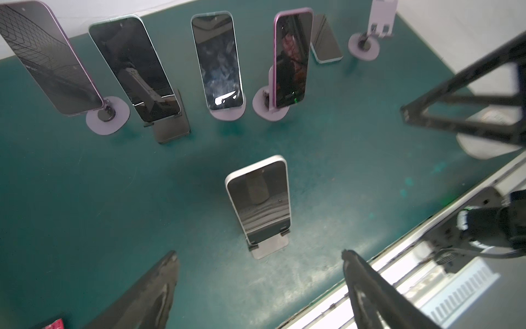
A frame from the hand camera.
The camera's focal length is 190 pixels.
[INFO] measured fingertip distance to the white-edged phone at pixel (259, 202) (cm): 13.5
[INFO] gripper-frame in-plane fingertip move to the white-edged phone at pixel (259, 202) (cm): right by 0.2 and down by 6.1
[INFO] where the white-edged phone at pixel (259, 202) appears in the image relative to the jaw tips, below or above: above
